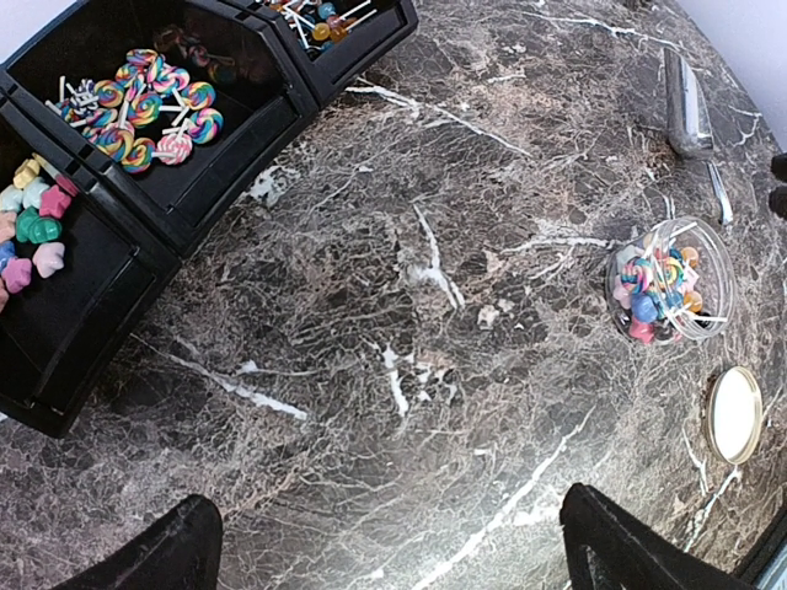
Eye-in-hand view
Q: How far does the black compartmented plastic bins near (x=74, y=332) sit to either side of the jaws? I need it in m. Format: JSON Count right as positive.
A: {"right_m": -0.153}
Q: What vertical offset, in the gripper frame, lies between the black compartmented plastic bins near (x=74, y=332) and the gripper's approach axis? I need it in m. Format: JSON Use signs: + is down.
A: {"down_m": -0.003}
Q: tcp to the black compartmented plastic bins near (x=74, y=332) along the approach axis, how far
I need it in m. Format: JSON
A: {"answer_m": 0.083}
